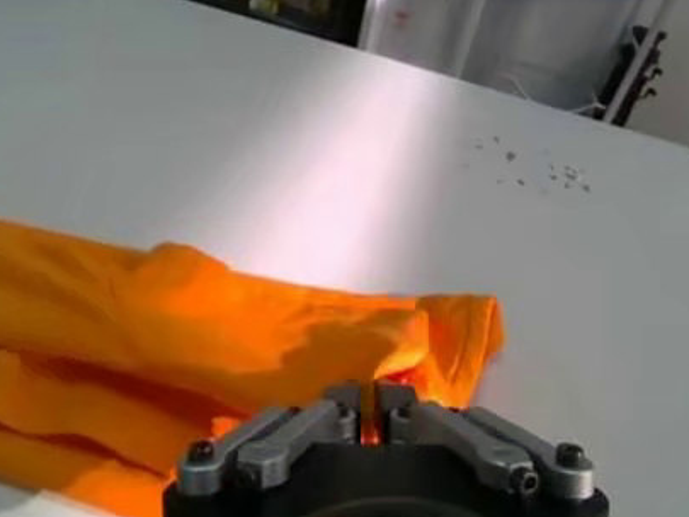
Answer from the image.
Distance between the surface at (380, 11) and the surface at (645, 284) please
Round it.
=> Around 51 in, point to point.
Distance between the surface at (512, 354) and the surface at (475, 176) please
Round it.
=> Around 8 in, point to point.
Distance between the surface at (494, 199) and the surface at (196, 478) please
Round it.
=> Around 14 in, point to point.
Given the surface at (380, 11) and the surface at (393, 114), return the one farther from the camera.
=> It's the surface at (380, 11).
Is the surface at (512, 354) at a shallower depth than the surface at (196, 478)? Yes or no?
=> No
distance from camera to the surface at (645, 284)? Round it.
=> Around 16 in.
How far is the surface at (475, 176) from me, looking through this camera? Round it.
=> Approximately 18 in.
